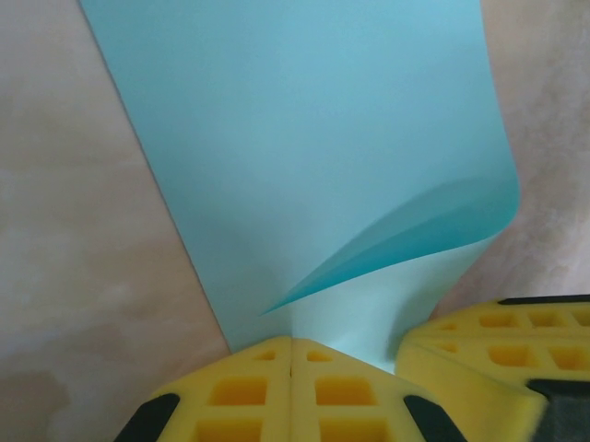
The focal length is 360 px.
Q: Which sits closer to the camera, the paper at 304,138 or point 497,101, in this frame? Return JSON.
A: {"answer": "paper at 304,138"}
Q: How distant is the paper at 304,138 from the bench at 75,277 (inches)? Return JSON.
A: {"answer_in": 2.1}
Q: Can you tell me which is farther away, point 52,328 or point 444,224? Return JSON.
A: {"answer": "point 444,224"}
